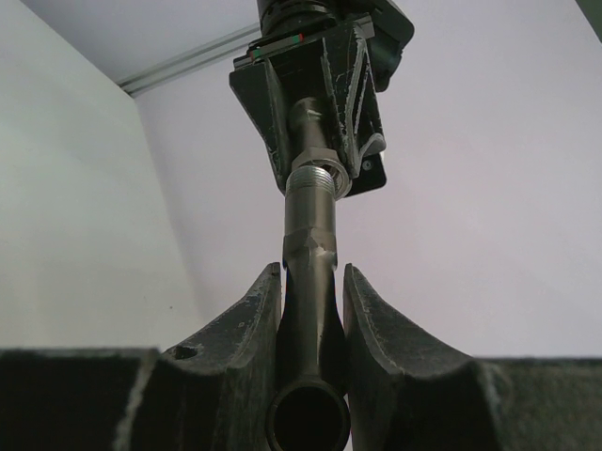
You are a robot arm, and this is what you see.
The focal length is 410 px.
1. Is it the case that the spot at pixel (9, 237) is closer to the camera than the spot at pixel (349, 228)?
yes
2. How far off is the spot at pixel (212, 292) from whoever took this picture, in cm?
around 81.5 centimetres
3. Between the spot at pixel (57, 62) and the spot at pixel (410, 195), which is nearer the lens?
the spot at pixel (57, 62)
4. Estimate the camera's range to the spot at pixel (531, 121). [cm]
around 78.7 centimetres
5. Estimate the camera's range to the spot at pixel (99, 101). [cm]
around 72.0 centimetres
